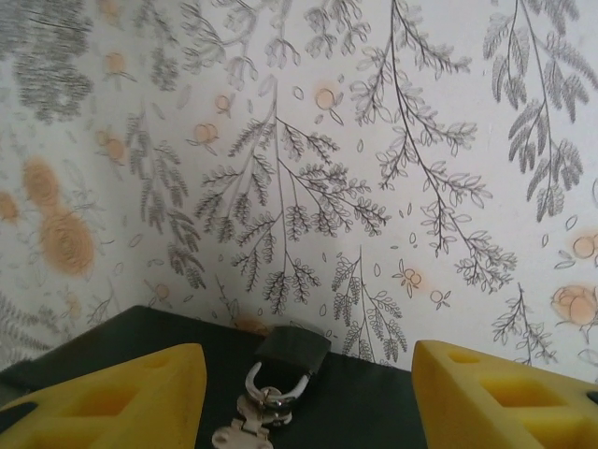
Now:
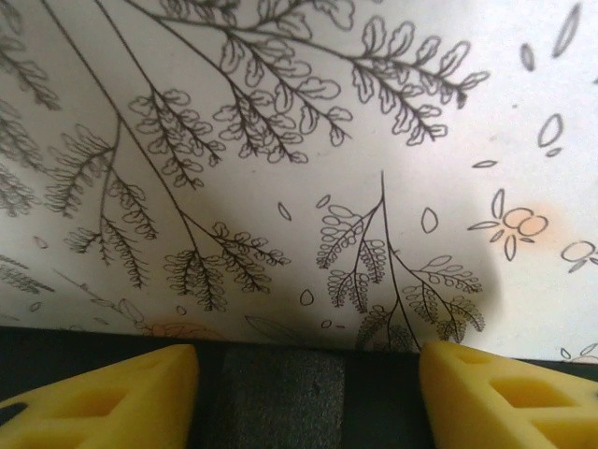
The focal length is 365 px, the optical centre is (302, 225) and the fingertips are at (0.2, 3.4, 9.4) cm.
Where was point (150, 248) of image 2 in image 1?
[265, 268]
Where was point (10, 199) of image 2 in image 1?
[224, 235]
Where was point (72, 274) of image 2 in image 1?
[221, 278]
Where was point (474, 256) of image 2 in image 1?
[395, 293]
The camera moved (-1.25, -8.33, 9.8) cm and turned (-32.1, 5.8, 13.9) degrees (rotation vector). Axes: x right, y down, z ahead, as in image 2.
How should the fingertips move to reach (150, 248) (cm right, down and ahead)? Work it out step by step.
Match in image 1: (265, 268)
Lens distortion: small
With the camera's turn undone = (265, 268) rotated by (32.1, -5.8, -13.9) degrees = (207, 67)
Parallax in y = 67 - 248 = -181 px
Pixels from centre = 67 - 225 = -158 px
Depth = (focal length × move down - pixels from centre × move ahead) / parallax = (365 × (-8.33) - (-158) × 9.8) / (-181) = (-3040.45 - (-1548.4)) / (-181) = -1492.05 / (-181) = 8.2 cm
Right of the camera = (x - centre x) × depth / focal length = (150 - 302) × 8.2 / 365 = -3.4 cm
Down from the camera = (y - centre y) × depth / focal length = (248 - 225) × 8.2 / 365 = 0.5 cm
From the fingertips = (right, down, depth) - fingertips = (-3.4, 0.5, 8.2) - (0.2, 3.4, 9.4) = (-3.6, -2.9, -1.2) cm
Is that point where the fingertips would close? no
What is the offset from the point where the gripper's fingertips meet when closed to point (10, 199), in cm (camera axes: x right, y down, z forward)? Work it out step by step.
Match in image 1: (224, 235)
Lens distortion: small
With the camera's turn undone = (224, 235) rotated by (32.1, -5.8, -13.9) degrees = (147, 38)
Parallax in y = 38 - 199 = -161 px
Pixels from centre = 38 - 225 = -187 px
Depth = (focal length × move down - pixels from centre × move ahead) / parallax = (365 × (-8.33) - (-187) × 9.8) / (-161) = (-3040.45 - (-1832.6)) / (-161) = -1207.85 / (-161) = 7.5 cm
Right of the camera = (x - centre x) × depth / focal length = (10 - 302) × 7.5 / 365 = -6.0 cm
Down from the camera = (y - centre y) × depth / focal length = (199 - 225) × 7.5 / 365 = -0.5 cm
From the fingertips = (right, down, depth) - fingertips = (-6.0, -0.5, 7.5) - (0.2, 3.4, 9.4) = (-6.2, -3.9, -1.9) cm
Is that point where the fingertips would close? no
